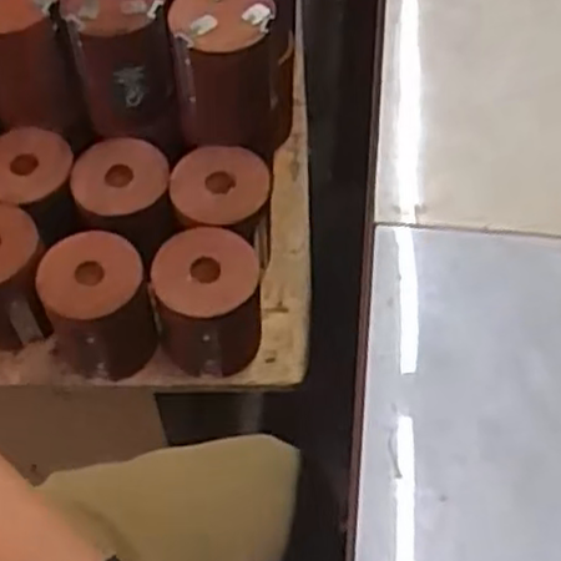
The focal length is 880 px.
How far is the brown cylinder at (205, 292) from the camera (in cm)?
67.8
